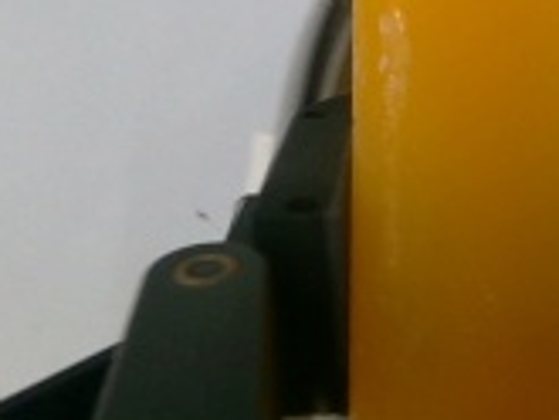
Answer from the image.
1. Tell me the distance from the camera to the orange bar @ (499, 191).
That's 0.071 meters.
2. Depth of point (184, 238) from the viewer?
Looks like 0.186 meters.
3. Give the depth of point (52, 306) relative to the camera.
About 0.197 meters from the camera.
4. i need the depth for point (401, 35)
Approximately 0.073 meters.
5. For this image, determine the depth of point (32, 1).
It's 0.196 meters away.
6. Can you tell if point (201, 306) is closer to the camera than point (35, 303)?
yes
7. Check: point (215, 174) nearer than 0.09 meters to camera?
no
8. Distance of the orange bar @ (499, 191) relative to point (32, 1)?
0.158 meters
